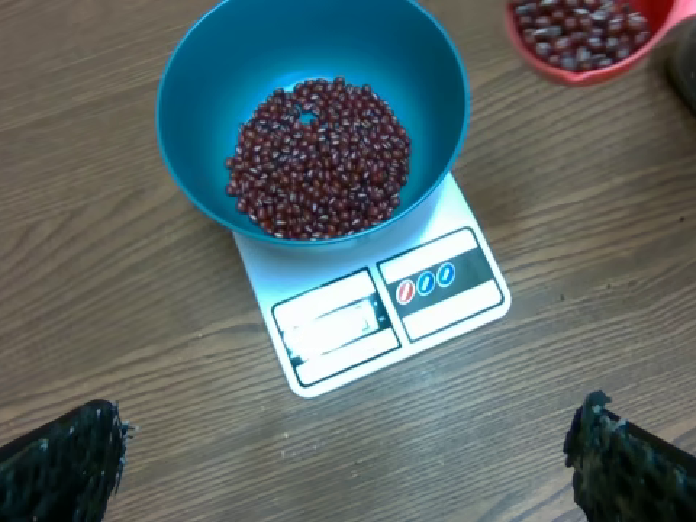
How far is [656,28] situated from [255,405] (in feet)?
0.93

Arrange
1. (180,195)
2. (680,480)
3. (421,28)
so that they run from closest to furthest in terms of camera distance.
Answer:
(680,480) < (421,28) < (180,195)

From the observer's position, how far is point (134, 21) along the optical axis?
15.83 inches

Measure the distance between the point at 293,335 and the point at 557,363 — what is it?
171 mm

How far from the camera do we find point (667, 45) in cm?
37.1

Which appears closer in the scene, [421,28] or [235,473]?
[421,28]

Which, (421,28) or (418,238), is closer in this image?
(421,28)

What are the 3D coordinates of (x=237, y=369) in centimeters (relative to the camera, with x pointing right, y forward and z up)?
(-7.3, 31.1, -7.1)

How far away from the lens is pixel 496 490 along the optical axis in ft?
0.93

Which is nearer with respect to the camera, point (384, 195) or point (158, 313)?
point (384, 195)

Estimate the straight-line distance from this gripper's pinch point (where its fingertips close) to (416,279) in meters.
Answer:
0.21

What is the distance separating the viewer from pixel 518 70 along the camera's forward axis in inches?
14.58

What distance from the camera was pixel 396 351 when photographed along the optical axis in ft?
0.97

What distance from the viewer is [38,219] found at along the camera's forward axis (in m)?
0.35

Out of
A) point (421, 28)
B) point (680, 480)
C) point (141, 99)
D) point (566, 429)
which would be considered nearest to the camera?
point (680, 480)

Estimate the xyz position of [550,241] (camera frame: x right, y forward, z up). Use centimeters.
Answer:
(14.1, 32.8, 1.4)

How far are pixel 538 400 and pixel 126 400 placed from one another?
0.874 feet

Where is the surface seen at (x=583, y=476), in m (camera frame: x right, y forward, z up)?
(0.047, 0.092, -0.043)

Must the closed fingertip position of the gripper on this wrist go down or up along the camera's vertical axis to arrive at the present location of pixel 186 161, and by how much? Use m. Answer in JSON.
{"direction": "up", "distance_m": 0.089}

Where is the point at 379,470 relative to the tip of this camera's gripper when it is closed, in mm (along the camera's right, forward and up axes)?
(19, 194, -95)

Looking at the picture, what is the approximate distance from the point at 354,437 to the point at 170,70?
241 millimetres

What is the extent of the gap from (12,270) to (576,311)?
0.40m

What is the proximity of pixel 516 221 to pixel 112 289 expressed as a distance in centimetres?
28.9

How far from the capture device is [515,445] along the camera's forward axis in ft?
0.95

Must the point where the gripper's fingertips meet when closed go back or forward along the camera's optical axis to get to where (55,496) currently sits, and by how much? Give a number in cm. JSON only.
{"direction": "back", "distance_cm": 1.8}

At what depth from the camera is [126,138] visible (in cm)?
36.8

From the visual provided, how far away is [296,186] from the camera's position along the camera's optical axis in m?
0.30
